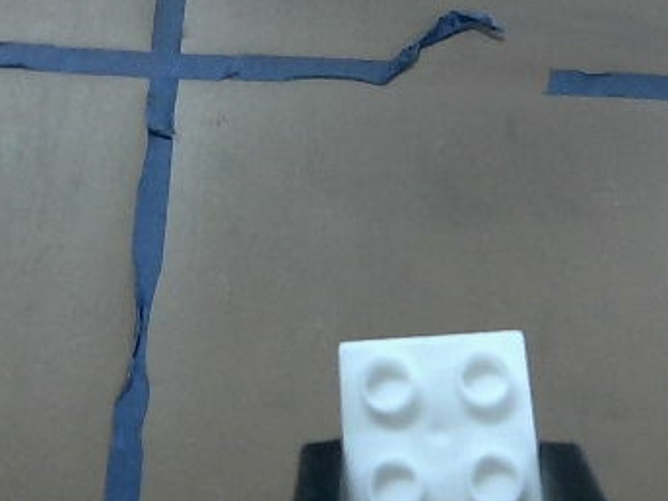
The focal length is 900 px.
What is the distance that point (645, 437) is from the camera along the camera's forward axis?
27.8cm

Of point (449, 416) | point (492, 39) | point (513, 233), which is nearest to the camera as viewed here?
point (449, 416)

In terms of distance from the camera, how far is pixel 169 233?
0.953ft

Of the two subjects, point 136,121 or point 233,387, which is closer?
point 233,387

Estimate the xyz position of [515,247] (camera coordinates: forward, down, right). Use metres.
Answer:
(0.294, -0.001, 0.060)

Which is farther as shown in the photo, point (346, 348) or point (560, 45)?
point (560, 45)

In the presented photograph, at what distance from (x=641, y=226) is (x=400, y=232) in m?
0.08

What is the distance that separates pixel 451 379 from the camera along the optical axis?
5.96 inches

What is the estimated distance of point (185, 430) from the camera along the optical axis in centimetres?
27.3

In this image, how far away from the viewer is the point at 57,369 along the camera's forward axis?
27.7 cm

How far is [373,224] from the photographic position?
0.29 m

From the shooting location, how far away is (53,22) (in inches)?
12.24

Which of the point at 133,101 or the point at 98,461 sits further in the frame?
the point at 133,101

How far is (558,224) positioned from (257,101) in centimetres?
11.0

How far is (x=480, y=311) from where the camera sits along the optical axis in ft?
0.94

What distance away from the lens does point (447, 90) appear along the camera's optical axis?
0.31 metres

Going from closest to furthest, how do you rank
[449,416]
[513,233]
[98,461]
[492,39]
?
[449,416], [98,461], [513,233], [492,39]

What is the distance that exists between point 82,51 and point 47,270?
0.255ft

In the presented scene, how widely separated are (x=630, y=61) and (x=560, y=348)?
11.1 cm

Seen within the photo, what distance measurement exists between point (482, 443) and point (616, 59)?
0.21 meters

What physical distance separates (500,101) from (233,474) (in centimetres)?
15.1

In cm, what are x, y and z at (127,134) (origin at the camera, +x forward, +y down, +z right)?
(30.0, -3.8, -6.8)

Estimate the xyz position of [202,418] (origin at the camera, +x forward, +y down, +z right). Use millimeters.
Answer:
(274, 49, -39)
